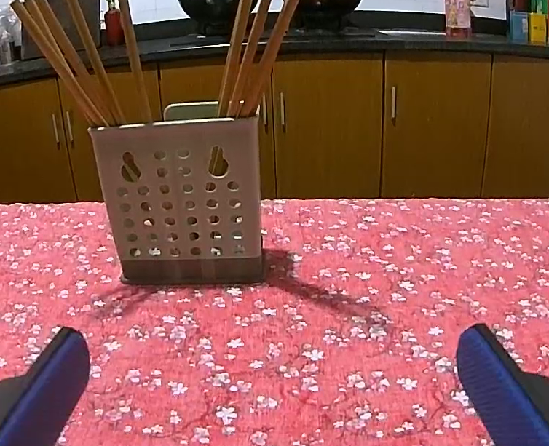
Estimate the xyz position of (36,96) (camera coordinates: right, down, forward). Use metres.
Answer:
(-0.866, -0.453, 1.411)

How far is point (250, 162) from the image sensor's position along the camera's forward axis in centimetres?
33.7

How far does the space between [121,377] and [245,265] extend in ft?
0.478

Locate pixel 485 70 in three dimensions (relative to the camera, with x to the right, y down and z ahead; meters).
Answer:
(0.760, -0.545, 1.416)

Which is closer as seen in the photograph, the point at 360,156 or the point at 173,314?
the point at 173,314

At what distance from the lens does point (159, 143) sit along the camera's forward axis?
325mm

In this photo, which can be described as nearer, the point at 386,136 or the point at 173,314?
the point at 173,314

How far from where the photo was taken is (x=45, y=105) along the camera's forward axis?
142.7cm

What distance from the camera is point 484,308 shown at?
32.9cm

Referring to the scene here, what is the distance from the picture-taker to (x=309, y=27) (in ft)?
5.272

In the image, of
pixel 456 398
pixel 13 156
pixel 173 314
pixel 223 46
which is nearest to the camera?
pixel 456 398

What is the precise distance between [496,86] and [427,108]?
0.293 meters

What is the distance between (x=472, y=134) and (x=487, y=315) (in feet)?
4.538

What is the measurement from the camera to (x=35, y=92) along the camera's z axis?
4.606ft

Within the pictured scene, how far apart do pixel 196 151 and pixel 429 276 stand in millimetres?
226

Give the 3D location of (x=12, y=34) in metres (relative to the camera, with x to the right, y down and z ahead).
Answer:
(-1.256, -0.891, 1.736)

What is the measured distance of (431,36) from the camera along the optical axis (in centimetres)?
154.1

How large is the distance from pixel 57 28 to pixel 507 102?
160.8 cm

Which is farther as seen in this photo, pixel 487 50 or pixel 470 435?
pixel 487 50

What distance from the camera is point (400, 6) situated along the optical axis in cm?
182.7

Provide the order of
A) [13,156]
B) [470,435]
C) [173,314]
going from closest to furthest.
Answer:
[470,435] < [173,314] < [13,156]

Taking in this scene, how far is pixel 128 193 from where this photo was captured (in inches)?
13.60

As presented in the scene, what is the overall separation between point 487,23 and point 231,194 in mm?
2057
